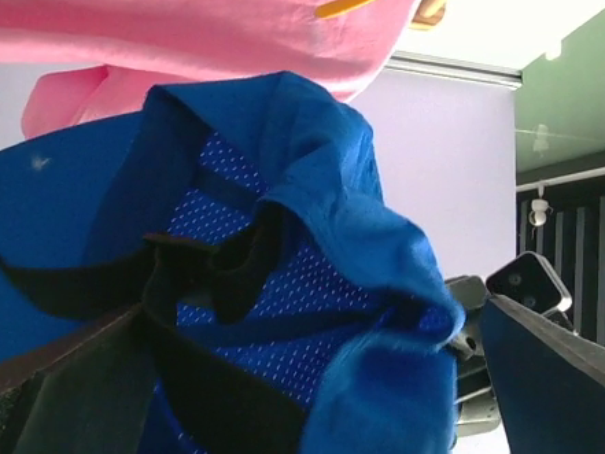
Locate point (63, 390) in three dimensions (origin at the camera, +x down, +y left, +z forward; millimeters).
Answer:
(28, 41, 94)

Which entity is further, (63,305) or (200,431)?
(63,305)

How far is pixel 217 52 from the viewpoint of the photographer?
388mm

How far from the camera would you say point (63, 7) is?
14.10 inches

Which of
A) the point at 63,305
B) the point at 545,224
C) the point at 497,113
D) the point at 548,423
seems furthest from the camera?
the point at 545,224

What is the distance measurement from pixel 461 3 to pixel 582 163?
208.2 cm

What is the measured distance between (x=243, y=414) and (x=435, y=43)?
3.106 ft

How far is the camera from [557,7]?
0.819m

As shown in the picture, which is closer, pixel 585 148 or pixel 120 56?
pixel 120 56

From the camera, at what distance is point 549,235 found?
2.915 metres

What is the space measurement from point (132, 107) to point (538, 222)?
9.676 ft

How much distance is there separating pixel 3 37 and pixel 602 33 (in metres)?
1.485

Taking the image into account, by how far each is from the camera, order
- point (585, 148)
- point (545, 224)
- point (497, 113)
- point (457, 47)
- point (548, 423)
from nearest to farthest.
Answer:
point (548, 423) → point (457, 47) → point (497, 113) → point (585, 148) → point (545, 224)

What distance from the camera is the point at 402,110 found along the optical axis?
98.4 centimetres

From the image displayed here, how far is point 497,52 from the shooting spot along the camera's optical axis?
38.44 inches

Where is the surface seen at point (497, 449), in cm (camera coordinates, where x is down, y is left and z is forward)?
(45.0, -39.4, 104.4)

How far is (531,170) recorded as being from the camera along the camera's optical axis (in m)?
2.937

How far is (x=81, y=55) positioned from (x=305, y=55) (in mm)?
157

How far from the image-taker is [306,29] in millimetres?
398

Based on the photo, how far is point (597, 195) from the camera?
2.593 meters

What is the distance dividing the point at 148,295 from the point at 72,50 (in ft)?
0.921

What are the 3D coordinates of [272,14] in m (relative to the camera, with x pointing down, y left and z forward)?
(-0.155, 0.022, 0.390)

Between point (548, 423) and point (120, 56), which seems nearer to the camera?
point (548, 423)
